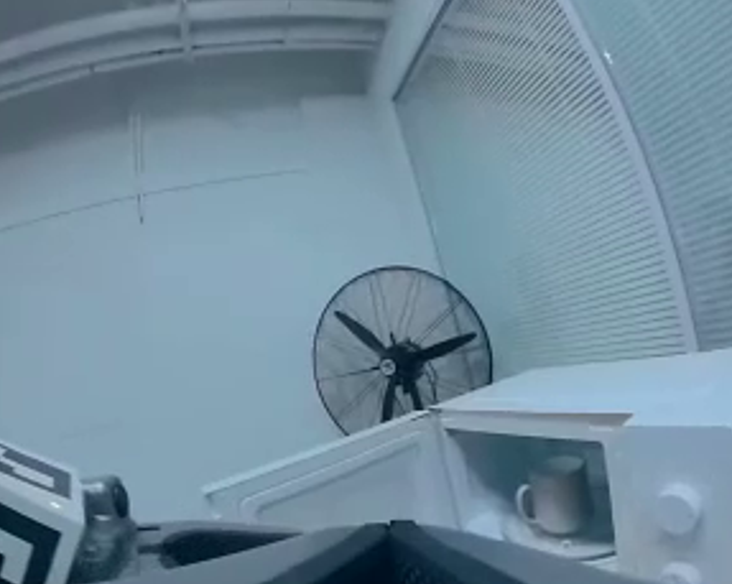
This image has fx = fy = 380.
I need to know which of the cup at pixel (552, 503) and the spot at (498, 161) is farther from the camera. the spot at (498, 161)
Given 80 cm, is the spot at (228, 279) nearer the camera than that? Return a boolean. false
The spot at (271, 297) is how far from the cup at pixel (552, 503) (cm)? 152.2 cm
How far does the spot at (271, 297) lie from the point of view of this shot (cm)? 176.9 cm
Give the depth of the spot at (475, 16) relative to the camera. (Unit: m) 1.218 m
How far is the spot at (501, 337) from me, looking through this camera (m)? 1.427 m
